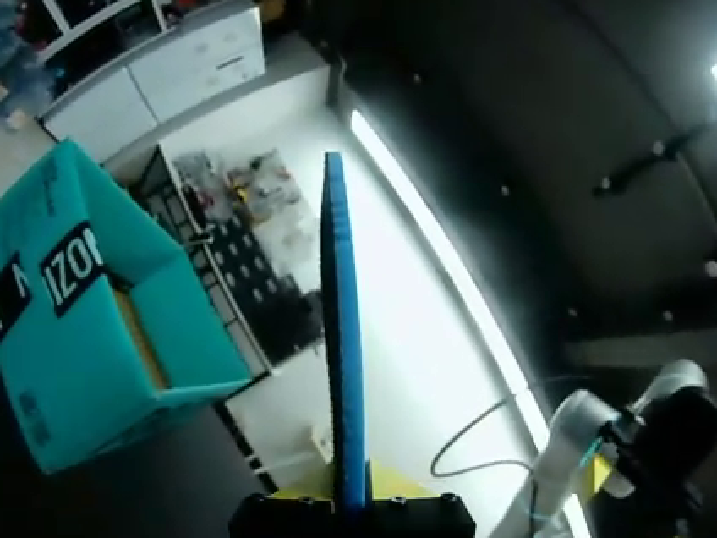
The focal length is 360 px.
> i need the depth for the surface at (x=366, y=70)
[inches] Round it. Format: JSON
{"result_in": 136}
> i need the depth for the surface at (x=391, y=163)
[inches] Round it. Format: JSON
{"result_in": 122}
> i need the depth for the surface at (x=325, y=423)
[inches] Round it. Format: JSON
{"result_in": 111}
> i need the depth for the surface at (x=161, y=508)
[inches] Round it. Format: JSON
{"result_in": 12}
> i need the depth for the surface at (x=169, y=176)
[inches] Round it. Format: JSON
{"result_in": 113}
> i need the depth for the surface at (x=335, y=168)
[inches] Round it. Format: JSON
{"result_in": 5}
